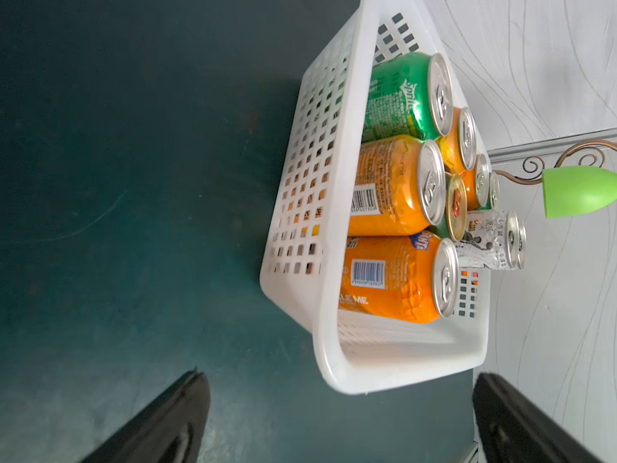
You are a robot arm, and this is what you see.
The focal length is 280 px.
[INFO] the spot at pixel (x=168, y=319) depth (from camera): 18 centimetres.
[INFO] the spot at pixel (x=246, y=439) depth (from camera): 22 centimetres.
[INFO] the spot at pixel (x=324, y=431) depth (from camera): 28 centimetres.
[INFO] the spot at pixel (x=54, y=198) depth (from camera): 15 centimetres.
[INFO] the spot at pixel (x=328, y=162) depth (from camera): 17 centimetres.
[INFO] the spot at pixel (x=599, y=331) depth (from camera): 57 centimetres.
